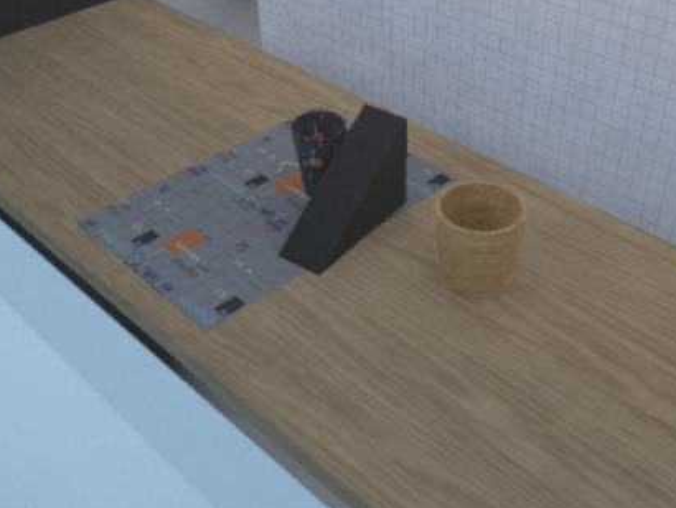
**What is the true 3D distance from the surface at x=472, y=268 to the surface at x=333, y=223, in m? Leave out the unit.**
0.182

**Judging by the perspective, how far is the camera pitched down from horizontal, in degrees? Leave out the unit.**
39

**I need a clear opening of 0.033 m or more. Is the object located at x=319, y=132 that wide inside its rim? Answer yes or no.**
Yes

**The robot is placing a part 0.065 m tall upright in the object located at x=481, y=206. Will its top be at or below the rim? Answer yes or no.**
Yes

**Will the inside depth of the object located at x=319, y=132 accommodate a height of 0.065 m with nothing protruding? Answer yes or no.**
Yes

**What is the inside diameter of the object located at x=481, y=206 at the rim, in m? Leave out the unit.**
0.087

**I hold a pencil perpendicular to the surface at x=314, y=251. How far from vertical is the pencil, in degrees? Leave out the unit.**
35

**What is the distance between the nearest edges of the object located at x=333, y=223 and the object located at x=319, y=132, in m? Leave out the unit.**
0.007

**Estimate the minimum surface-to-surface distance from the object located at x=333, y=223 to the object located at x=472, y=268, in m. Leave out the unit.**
0.098

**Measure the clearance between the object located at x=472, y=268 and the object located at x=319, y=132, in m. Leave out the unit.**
0.169

